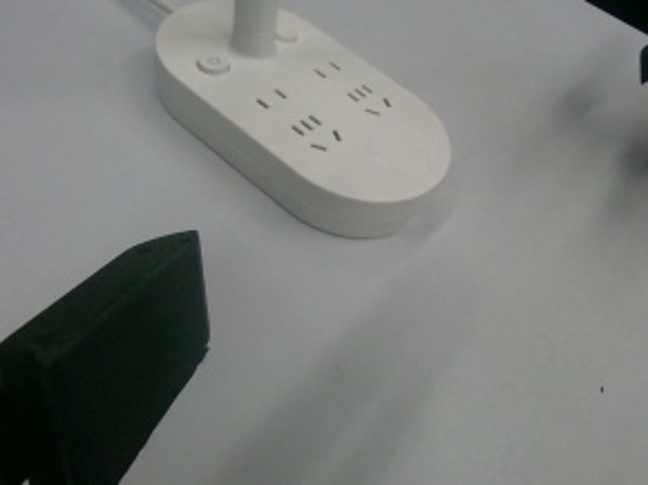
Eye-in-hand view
Check the length of the power strip at (313,124). Measure in cm. Tell me briefly.

About 17.0 cm.

